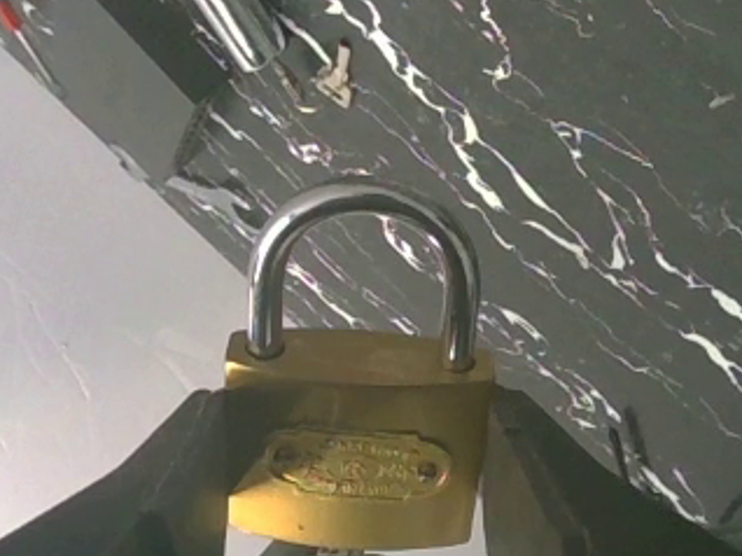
Checking: how far is the silver shackle at pixel column 337, row 197 from the brass padlock at pixel column 358, row 402? (Unit: metres)

About 0.029 metres.

Planning a pinch grasp on the brass padlock: how wide is it? (Unit: metres)

About 0.037 metres.

How much distance separates the camera from the brass padlock? (Unit: metres)

Approximately 0.137 metres.

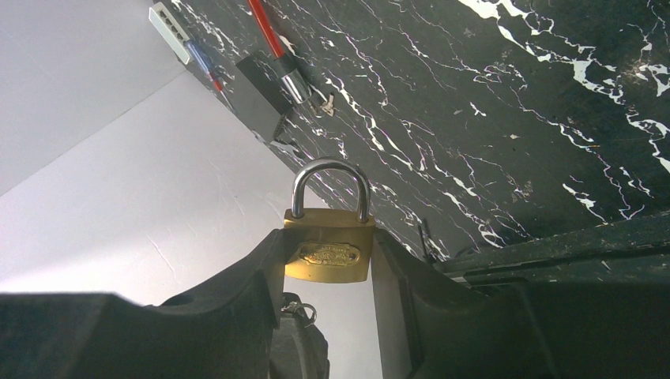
Checking: how far is the brass padlock at pixel column 329, row 260 from the silver shackle at pixel column 324, row 163? (Unit: metres)

About 0.042 metres.

How much distance separates the camera from the brass padlock? (Unit: metres)

Approximately 0.143 metres.

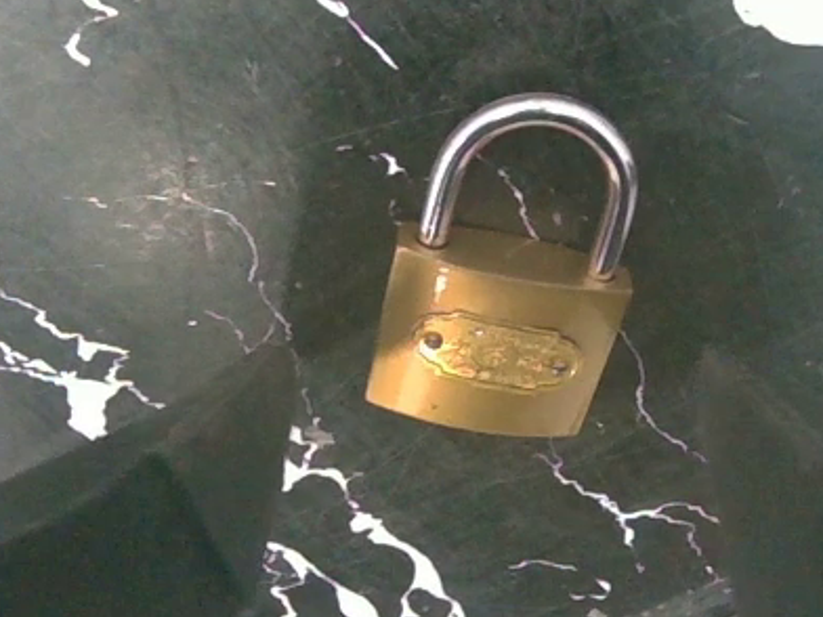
Checking: how far is the brass padlock at pixel column 504, row 303 from the steel shackle at pixel column 536, row 108? (Unit: metres)

About 0.030 metres.

How much distance separates the camera from the steel shackle? (Unit: metres)

Approximately 0.131 metres.

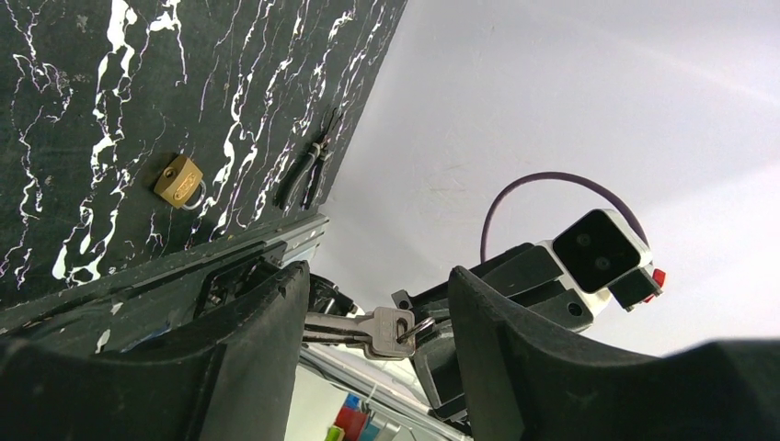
How much distance separates the camera from the padlock? (Unit: metres)

Approximately 0.310 metres.

